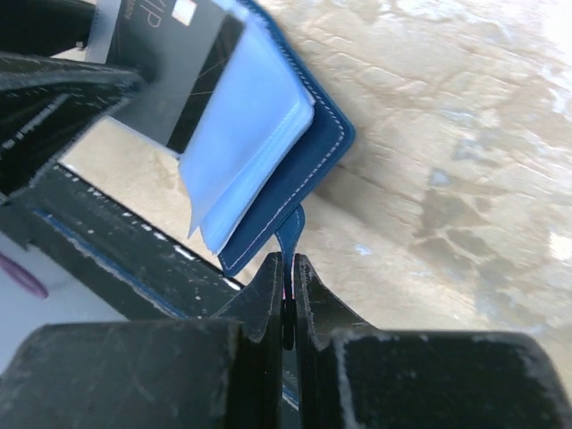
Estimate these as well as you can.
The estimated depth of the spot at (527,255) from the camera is 14.8 centimetres.
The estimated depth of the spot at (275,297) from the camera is 9.6 centimetres.
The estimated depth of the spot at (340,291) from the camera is 20.1 centimetres.
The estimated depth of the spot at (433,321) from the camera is 18.1 centimetres.
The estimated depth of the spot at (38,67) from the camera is 13.0 centimetres.
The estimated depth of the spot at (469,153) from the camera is 14.4 centimetres.
